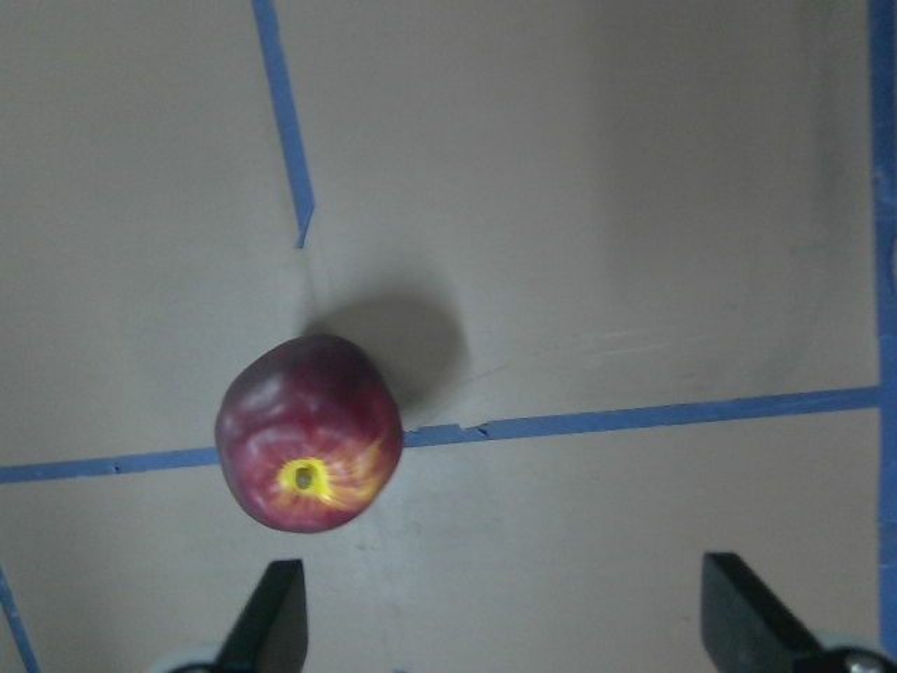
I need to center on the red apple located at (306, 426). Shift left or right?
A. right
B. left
B
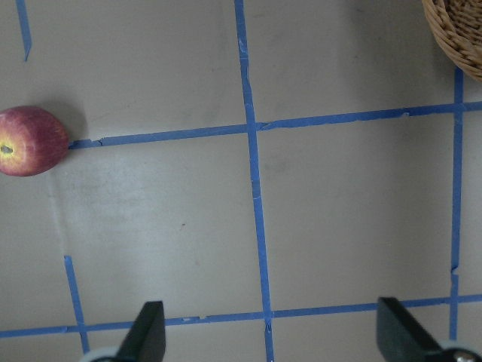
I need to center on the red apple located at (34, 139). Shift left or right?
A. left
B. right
A
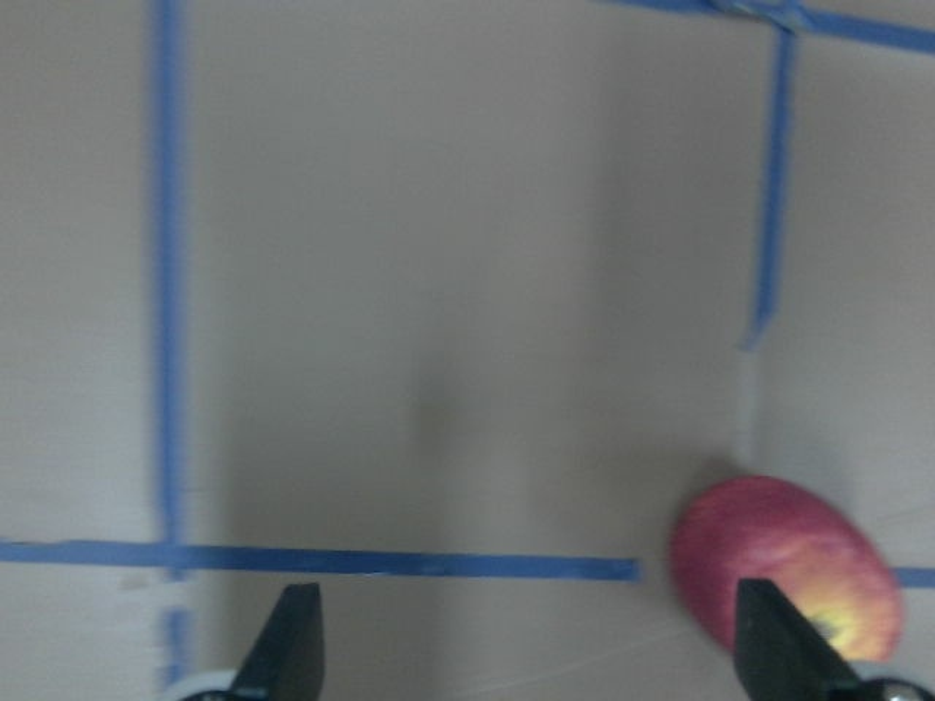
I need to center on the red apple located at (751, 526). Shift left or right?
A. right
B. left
A
